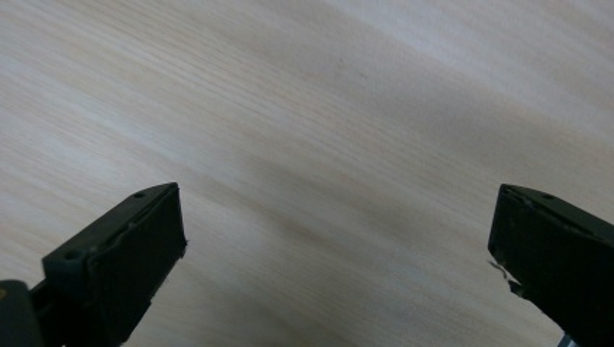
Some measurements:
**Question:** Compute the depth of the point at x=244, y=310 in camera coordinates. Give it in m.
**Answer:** About 0.130m

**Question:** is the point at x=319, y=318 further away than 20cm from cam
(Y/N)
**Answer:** N

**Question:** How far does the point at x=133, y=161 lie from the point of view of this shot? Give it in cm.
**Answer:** About 12.5cm

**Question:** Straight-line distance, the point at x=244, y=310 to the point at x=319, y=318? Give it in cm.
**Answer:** About 3.1cm

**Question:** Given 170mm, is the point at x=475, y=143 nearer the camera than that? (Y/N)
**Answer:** Y

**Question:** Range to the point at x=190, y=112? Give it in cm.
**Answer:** About 12.2cm

